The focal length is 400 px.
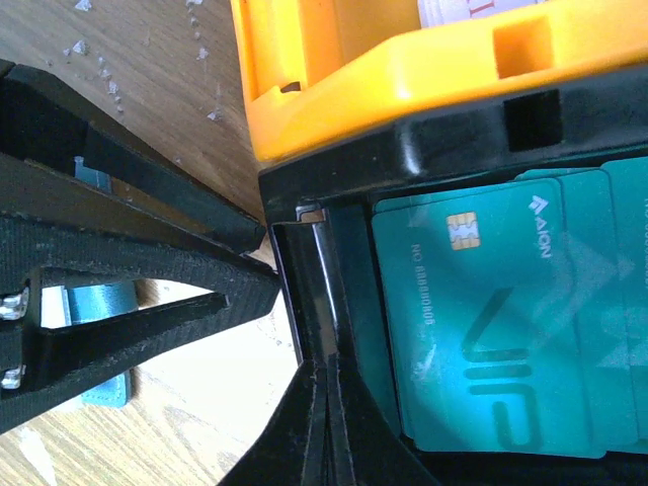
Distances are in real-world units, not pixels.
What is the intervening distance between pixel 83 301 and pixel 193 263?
8.3 cm

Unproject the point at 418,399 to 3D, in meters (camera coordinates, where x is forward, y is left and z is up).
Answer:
(0.103, -0.024, -0.040)

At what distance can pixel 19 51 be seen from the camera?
0.154 m

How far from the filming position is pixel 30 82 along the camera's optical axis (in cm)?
9.9

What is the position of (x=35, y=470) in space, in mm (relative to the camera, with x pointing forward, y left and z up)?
(187, 138, -107)

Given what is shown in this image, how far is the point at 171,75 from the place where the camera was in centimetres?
14.3

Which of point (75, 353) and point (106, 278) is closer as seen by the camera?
point (75, 353)

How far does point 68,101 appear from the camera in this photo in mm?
106

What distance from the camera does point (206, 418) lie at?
0.163 metres

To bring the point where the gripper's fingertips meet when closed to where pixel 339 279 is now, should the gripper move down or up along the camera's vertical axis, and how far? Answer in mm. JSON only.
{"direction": "up", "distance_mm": 25}

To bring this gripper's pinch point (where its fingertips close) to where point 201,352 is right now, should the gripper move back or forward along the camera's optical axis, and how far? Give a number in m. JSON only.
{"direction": "forward", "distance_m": 0.063}

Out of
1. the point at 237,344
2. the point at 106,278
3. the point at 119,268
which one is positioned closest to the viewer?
the point at 119,268

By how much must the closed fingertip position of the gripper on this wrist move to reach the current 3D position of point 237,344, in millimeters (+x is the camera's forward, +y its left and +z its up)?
(59, 35, -6)

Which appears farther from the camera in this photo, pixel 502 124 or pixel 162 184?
pixel 162 184

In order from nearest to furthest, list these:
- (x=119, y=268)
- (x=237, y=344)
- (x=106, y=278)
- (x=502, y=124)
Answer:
(x=502, y=124), (x=119, y=268), (x=106, y=278), (x=237, y=344)

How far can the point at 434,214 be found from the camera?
0.096 meters

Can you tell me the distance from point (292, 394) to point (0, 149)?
0.100 meters

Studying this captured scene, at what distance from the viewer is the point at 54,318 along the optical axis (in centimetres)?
15.2

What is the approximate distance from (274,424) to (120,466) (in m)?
0.158

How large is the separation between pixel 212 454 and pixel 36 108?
0.141 meters

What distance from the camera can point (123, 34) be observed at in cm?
14.4

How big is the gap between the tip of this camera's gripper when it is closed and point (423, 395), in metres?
0.027

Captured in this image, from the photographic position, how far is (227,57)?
0.138 m

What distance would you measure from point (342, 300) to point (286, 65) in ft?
0.182

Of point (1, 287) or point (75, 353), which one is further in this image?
point (75, 353)

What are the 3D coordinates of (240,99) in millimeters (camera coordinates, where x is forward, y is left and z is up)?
(139, 30, 51)

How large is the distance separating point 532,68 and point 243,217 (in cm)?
9.8
